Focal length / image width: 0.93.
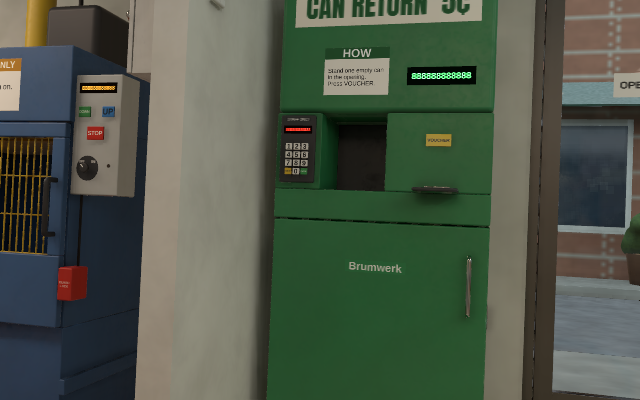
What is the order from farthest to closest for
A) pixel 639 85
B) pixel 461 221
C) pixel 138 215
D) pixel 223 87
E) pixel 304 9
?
pixel 138 215 → pixel 639 85 → pixel 304 9 → pixel 461 221 → pixel 223 87

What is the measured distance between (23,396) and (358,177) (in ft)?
4.96

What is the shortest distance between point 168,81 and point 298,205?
0.66 m

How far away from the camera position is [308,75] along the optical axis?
204.4 cm

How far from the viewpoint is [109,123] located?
7.241ft

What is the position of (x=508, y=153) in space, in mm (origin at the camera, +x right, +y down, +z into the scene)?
(802, -198, 2544)

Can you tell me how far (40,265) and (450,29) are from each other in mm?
1687

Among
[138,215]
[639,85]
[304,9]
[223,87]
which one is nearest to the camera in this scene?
[223,87]

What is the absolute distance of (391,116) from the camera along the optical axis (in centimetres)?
196.8

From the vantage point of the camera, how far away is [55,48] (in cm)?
224.1

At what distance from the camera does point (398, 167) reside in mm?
1957

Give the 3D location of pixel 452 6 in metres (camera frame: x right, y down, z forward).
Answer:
(0.428, -0.625, 1.930)

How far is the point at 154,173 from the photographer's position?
1.56 meters

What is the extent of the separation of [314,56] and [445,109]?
0.48 m

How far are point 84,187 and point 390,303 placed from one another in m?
1.20

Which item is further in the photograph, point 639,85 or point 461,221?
point 639,85

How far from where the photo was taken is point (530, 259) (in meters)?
2.50

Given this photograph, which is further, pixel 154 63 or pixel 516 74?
pixel 516 74

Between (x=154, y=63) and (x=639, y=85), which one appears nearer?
(x=154, y=63)

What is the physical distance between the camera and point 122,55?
264.3cm

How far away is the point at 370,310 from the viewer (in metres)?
1.97

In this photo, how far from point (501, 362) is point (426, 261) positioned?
0.88 m

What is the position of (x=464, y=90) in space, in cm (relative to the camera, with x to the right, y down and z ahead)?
(46.3, -35.0, 191.3)
